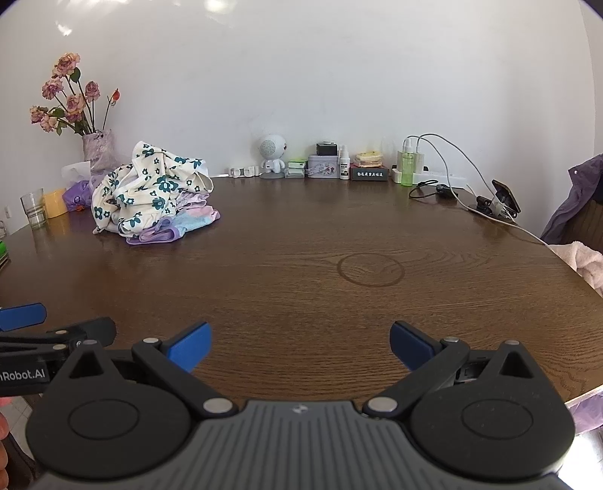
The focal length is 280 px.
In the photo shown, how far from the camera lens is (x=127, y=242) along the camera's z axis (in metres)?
0.392

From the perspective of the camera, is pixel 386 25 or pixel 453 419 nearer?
pixel 453 419

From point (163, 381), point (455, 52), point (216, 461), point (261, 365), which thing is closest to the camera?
point (216, 461)

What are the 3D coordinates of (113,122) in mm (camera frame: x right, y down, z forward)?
(-713, -506, 801)

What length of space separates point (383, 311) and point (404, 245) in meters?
0.152

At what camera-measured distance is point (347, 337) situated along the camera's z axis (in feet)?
0.713

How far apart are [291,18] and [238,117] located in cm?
36.5

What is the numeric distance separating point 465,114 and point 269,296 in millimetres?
823

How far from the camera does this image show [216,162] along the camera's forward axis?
33.59 inches

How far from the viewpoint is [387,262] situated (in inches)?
12.83

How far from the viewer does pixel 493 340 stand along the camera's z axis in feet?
0.638

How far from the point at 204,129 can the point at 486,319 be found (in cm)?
89.6

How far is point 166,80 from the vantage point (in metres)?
0.732

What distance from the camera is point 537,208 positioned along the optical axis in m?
0.756

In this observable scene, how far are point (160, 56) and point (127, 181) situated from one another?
0.632 meters

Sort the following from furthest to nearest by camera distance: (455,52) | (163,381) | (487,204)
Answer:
(455,52)
(487,204)
(163,381)

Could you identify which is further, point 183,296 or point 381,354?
point 183,296

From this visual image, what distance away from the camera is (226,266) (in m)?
0.328

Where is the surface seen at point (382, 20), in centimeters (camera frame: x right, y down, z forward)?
(23.6, -69.7, 58.7)

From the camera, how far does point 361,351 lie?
20.2 cm

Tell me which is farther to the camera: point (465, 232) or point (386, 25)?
point (386, 25)

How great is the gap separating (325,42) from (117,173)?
0.662m

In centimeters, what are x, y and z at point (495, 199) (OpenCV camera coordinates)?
(39.8, -11.6, 47.3)
